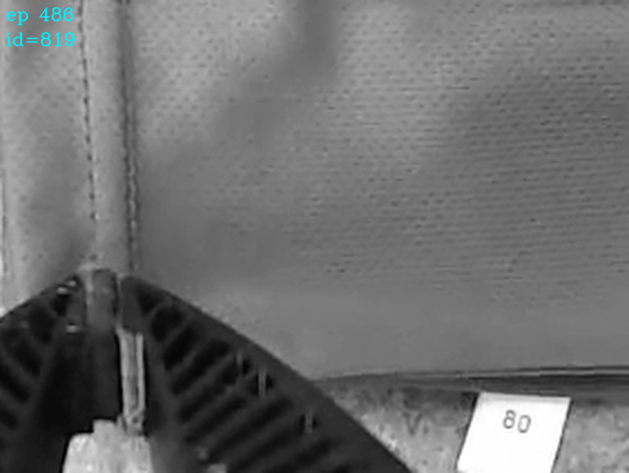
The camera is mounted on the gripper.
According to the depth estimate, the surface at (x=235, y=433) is 9.9 cm from the camera.
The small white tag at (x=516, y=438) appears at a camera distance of 16.2 cm.
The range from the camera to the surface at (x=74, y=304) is 12.1 cm.
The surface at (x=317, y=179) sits 14.7 cm from the camera.
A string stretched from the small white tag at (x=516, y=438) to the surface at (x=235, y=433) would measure 7.4 cm.
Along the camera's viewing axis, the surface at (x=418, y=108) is 14.8 cm out.
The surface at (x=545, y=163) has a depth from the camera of 15.1 cm.
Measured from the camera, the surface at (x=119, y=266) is 14.1 cm away.
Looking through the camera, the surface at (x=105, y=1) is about 14.0 cm away.
